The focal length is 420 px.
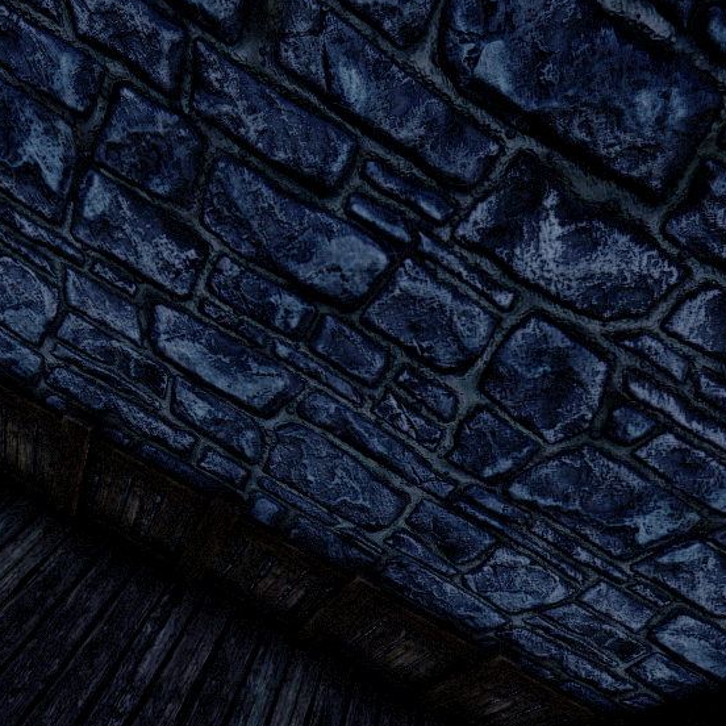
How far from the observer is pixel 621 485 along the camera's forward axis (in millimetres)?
1811

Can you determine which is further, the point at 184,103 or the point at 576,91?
the point at 184,103

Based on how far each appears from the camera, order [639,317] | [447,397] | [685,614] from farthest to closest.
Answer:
[685,614] → [447,397] → [639,317]

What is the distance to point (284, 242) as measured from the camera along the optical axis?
5.30 feet

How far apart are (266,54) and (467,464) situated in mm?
1778

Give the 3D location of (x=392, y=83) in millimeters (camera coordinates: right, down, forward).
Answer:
(92, -854, 1249)

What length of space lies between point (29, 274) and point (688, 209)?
267 centimetres

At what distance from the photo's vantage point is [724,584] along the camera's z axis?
1.96 meters

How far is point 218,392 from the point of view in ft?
6.97

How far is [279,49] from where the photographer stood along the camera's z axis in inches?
50.4

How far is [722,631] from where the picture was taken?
6.97 ft

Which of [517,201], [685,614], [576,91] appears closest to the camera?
[576,91]

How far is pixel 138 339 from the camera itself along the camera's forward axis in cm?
208

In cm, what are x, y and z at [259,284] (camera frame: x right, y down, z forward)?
(-42, -32, 174)

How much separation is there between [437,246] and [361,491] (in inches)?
53.6

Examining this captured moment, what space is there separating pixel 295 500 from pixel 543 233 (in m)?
1.88

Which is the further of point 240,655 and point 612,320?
point 240,655

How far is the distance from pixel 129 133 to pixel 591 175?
1.60 metres

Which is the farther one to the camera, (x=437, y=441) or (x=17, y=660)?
(x=17, y=660)

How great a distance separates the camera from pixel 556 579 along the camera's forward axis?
2.23m

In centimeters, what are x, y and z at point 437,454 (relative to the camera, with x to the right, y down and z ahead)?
(35, 43, 198)

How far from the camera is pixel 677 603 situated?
2.10 meters

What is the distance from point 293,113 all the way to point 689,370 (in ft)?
5.41
